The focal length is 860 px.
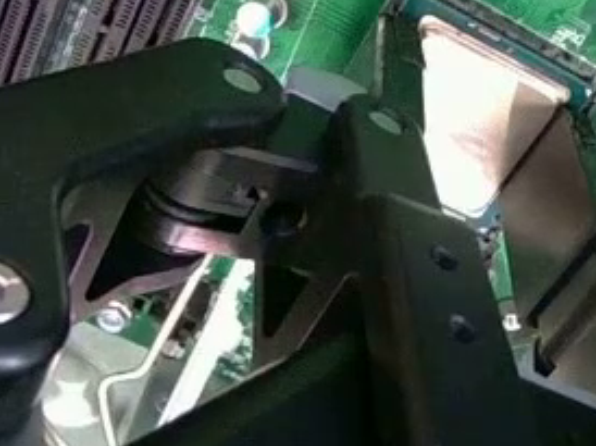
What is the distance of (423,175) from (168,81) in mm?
32

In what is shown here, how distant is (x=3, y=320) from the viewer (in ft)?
0.225

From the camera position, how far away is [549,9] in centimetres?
14.7

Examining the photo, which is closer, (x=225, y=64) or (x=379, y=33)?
(x=225, y=64)

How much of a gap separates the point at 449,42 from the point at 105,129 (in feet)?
0.248

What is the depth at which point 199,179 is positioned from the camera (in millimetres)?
105

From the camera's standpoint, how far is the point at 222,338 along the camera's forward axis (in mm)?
179

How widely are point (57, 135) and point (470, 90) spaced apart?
8.5cm

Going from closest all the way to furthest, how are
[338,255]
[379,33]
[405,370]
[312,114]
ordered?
[405,370]
[338,255]
[312,114]
[379,33]

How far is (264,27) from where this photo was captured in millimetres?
153

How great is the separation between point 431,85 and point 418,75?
0.073ft

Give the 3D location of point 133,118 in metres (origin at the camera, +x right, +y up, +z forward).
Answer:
(-0.017, 0.011, 0.094)

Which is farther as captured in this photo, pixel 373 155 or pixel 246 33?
pixel 246 33

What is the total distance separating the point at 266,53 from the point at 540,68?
0.050 m

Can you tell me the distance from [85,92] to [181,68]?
0.014m

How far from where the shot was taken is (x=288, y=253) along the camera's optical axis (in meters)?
0.109

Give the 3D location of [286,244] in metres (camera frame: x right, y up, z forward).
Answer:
(-0.001, -0.003, 0.111)

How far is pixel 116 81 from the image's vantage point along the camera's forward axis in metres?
0.099

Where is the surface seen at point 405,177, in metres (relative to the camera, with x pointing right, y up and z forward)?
(0.013, 0.005, 0.102)

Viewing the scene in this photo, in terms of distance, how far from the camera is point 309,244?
0.105 m

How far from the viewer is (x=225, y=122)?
10.2cm

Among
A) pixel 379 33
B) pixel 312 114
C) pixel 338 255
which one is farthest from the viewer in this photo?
pixel 379 33

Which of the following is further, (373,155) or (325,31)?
(325,31)
